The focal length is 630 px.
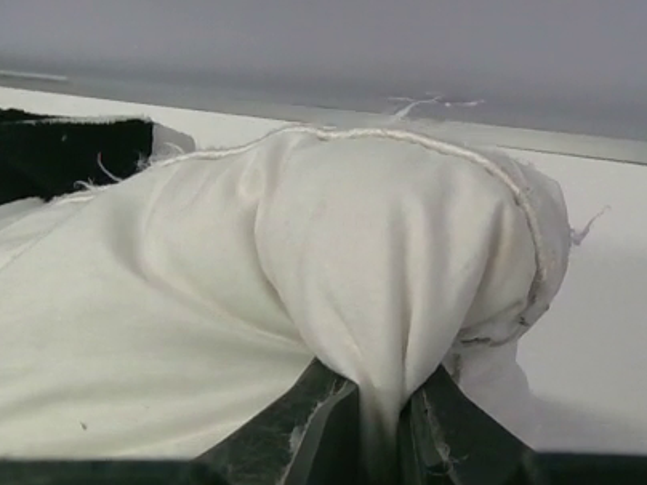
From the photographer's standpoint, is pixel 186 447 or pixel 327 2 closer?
pixel 186 447

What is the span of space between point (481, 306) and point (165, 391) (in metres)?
0.078

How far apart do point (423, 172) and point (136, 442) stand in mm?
89

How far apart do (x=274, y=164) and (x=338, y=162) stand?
0.024m

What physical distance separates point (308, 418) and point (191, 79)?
60.8cm

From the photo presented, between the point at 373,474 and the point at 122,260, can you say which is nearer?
the point at 373,474

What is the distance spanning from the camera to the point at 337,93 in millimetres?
579

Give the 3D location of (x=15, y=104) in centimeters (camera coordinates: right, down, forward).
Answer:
(-35.3, -15.7, 77.1)

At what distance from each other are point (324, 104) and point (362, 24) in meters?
0.125

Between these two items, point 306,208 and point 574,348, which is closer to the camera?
point 306,208

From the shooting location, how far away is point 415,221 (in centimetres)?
11.5

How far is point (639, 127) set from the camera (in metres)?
0.457

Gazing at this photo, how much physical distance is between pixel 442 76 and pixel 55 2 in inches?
15.08

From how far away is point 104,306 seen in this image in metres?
0.167

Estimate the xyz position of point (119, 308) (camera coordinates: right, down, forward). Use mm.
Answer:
(-51, 17, 164)

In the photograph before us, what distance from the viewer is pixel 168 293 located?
16.1 centimetres

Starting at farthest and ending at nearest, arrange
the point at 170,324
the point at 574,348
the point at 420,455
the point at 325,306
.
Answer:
the point at 574,348 > the point at 170,324 > the point at 325,306 > the point at 420,455

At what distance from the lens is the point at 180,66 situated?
64.6 centimetres

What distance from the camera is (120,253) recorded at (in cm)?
17.4

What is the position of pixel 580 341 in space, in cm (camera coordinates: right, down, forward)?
(16.2, 6.3, 38.0)

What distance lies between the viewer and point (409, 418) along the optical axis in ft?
0.326

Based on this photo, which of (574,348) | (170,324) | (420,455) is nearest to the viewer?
(420,455)

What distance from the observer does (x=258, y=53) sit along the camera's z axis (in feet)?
1.878
